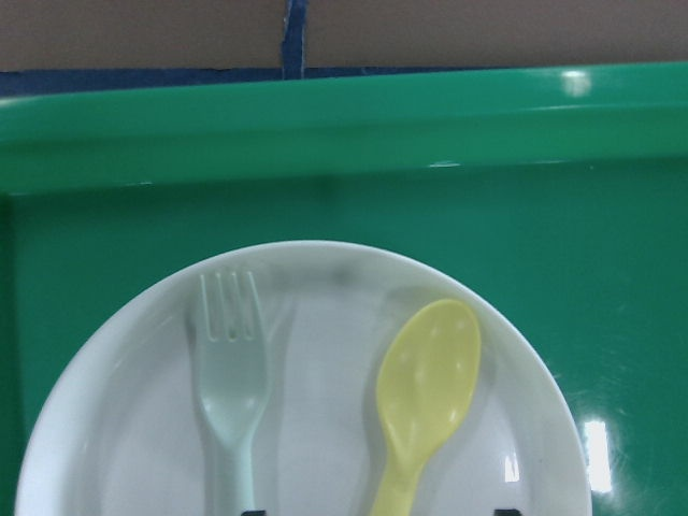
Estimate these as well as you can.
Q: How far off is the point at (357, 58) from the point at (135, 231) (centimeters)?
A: 10.3 centimeters
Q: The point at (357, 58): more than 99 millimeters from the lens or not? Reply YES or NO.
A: YES
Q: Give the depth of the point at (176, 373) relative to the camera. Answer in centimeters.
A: 17.7 centimeters
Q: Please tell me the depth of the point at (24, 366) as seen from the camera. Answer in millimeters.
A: 179 millimeters
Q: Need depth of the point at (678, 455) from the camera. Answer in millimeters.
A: 187 millimeters
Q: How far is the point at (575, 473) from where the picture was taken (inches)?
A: 6.4 inches
